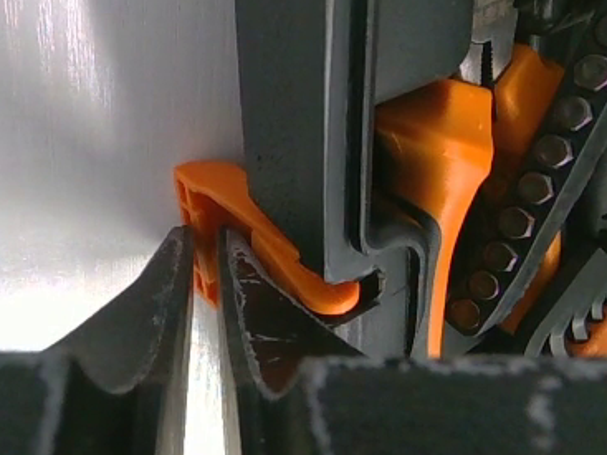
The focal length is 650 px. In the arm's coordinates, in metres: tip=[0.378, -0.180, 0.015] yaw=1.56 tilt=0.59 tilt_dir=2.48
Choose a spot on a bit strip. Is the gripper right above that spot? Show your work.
Bit strip: pixel (574, 139)
Spot straight below the gripper: (191, 224)
Offset right in the picture ≈ 0.071 m
Offset up in the picture ≈ 0.027 m
Picture right, in the arm's axes = (cos(yaw), sin(yaw)) = (cos(1.56), sin(1.56)) = (0.011, 1.000)
Picture up, in the arm's axes = (-sin(yaw), cos(yaw)) = (-1.000, 0.011)
Move = offset right × picture right + offset up × picture up = 0.071 × (0.011, 1.000) + 0.027 × (-1.000, 0.011) = (-0.026, 0.071) m
Goal = tip + move = (0.378, -0.180) + (-0.026, 0.071) = (0.352, -0.109) m
Length of the move = √((-0.026)² + 0.071²) = 0.076 m
Lined up (within 0.02 m)? 0.076 ≥ 0.02, so no
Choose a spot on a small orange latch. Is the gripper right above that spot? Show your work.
Small orange latch: pixel (250, 205)
Spot straight below the gripper: (191, 224)
Offset right in the picture ≈ 0.005 m
Offset up in the picture ≈ 0.015 m
Picture right, in the arm's axes = (cos(yaw), sin(yaw)) = (cos(1.56), sin(1.56)) = (0.011, 1.000)
Picture up, in the arm's axes = (-sin(yaw), cos(yaw)) = (-1.000, 0.011)
Move = offset right × picture right + offset up × picture up = 0.005 × (0.011, 1.000) + 0.015 × (-1.000, 0.011) = (-0.015, 0.005) m
Goal = tip + move = (0.378, -0.180) + (-0.015, 0.005) = (0.363, -0.175) m
Length of the move = √((-0.015)² + 0.005²) = 0.016 m
Lined up (within 0.02 m)? 0.016 < 0.02, so yes
